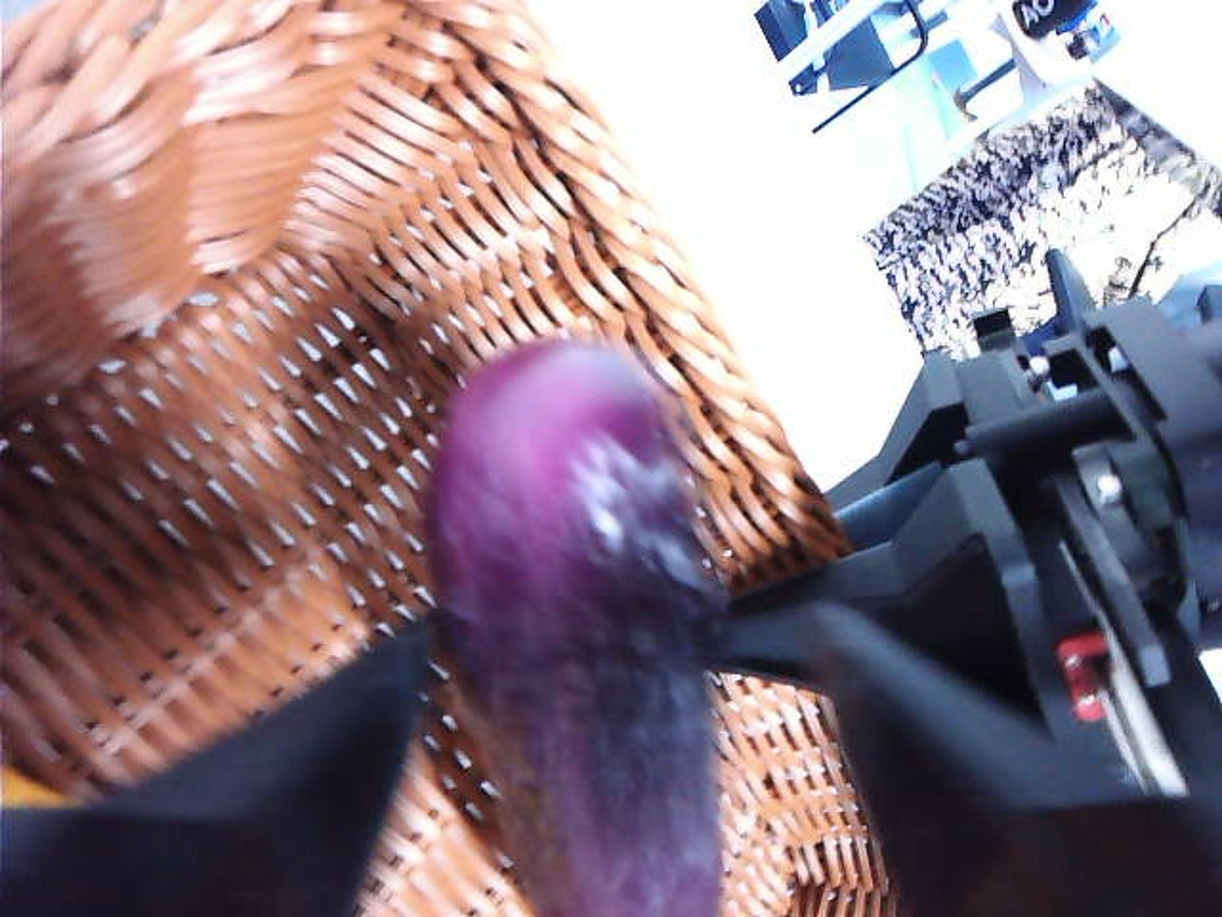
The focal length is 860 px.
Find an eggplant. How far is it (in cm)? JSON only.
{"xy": [575, 709], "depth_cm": 12.5}
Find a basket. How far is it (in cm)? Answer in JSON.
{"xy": [251, 461], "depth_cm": 21.7}
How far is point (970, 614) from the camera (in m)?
0.16
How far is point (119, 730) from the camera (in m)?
0.19
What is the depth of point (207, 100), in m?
0.16
